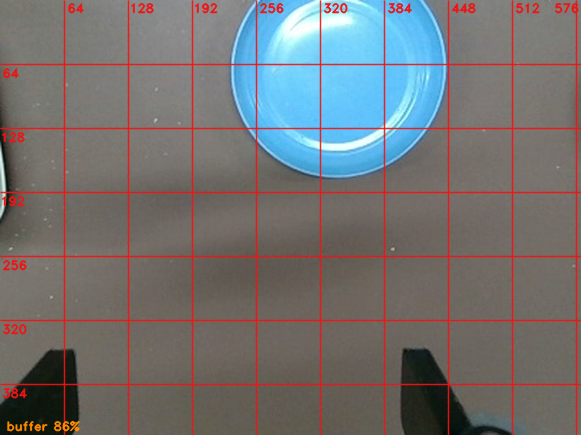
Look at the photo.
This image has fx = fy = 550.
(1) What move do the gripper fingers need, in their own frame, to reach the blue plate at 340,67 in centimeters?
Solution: Right: 7.0 cm, up: 11.1 cm and forward: 36.6 cm.
